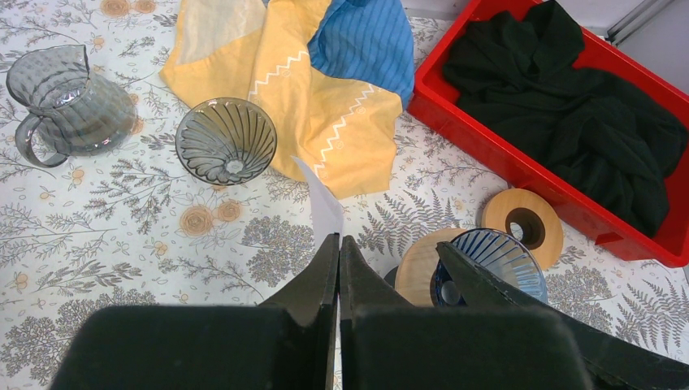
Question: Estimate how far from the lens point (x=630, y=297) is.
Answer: Estimated at 51.0 cm.

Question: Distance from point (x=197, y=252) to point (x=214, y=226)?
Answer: 3.7 cm or so.

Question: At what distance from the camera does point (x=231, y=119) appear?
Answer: 42.1 cm or so.

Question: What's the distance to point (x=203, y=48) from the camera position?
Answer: I'd say 48.6 cm.

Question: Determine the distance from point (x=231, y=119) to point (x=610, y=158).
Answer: Just about 51.1 cm.

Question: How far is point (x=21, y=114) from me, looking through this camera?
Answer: I'd estimate 44.1 cm.

